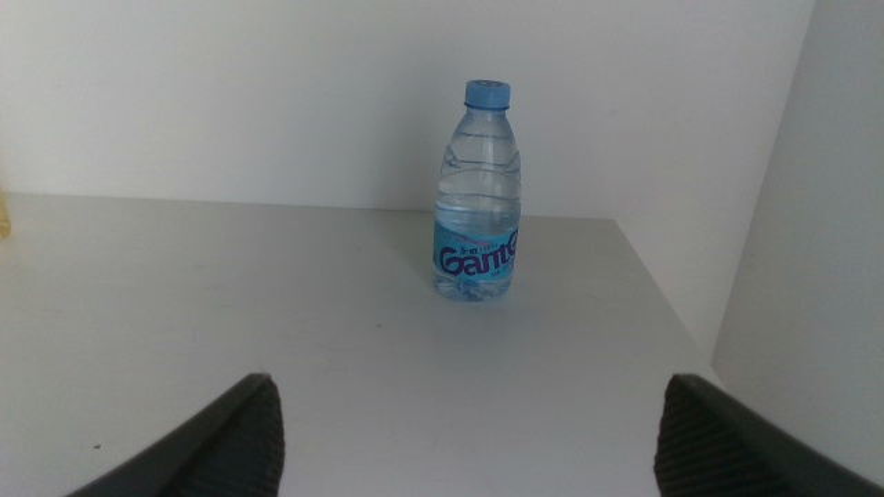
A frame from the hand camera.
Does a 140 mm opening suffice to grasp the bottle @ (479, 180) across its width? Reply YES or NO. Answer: YES
